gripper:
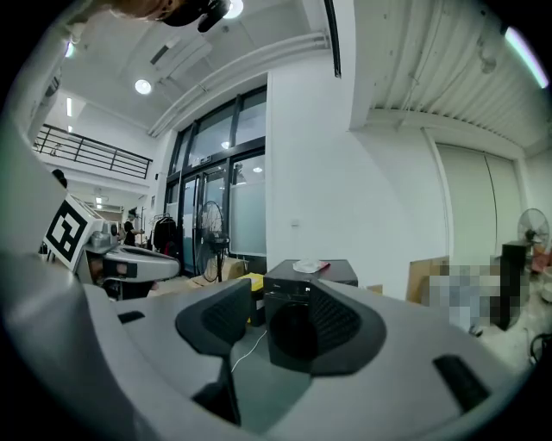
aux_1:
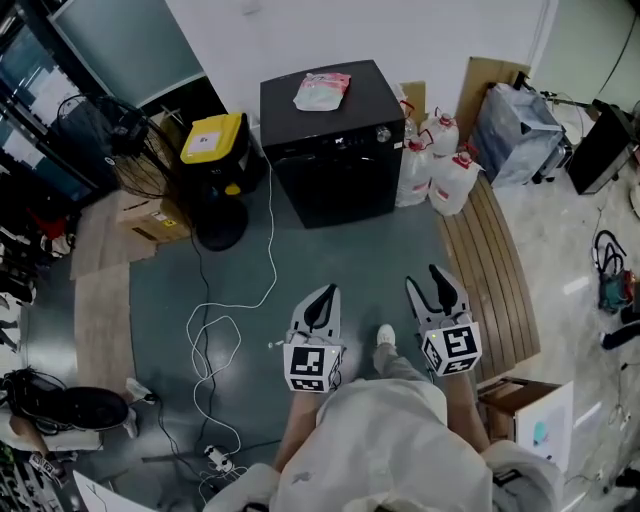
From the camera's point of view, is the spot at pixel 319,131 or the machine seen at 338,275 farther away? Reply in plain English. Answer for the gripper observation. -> Checking the machine seen at 338,275 against the spot at pixel 319,131, the farther from the camera turns out to be the spot at pixel 319,131.
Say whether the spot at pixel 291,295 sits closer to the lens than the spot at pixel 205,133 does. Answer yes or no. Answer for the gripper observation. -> Yes
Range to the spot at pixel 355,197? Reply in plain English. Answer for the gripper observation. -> The estimated depth of the spot at pixel 355,197 from the camera is 1.32 m.
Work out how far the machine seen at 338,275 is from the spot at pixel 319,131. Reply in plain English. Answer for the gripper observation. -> The spot at pixel 319,131 lies at a distance from the machine seen at 338,275 of about 1.71 m.
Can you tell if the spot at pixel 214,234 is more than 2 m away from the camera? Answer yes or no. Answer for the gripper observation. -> No
